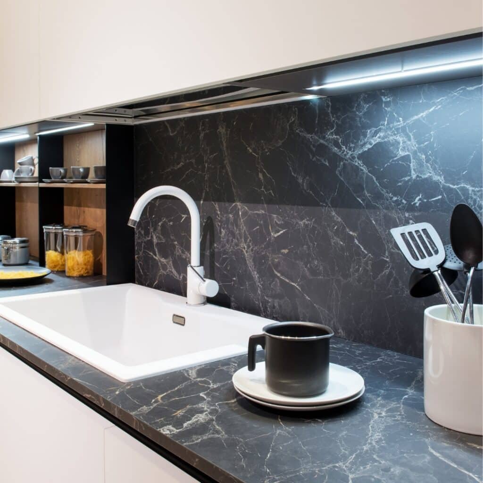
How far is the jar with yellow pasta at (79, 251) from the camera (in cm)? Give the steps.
Endpoints: (78, 226), (78, 277)
Physical size ≈ 22.0 cm
Size in pixels = 277 - 226 = 51 px
Focal length ≈ 580 px
Depth = focal length · physical size / size in pixels = 580 · 22.0 / 51 = 250.2 cm
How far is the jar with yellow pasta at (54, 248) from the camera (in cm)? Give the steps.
Endpoints: (53, 224), (54, 272)
Physical size ≈ 21.8 cm
Size in pixels = √((54 - 53)² + (272 - 224)²) = 48 px
Depth = focal length · physical size / size in pixels = 580 · 21.8 / 48 = 263.4 cm
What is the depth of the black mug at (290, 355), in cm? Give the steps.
Endpoints: (247, 359), (329, 359)
Physical size ≈ 14.4 cm
Size in pixels = 329 - 247 = 82 px
Depth = focal length · physical size / size in pixels = 580 · 14.4 / 82 = 101.9 cm
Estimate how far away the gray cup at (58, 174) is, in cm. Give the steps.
Endpoints: (49, 173), (66, 173)
Physical size ≈ 7.5 cm
Size in pixels = 66 - 49 = 17 px
Depth = focal length · physical size / size in pixels = 580 · 7.5 / 17 = 255.9 cm
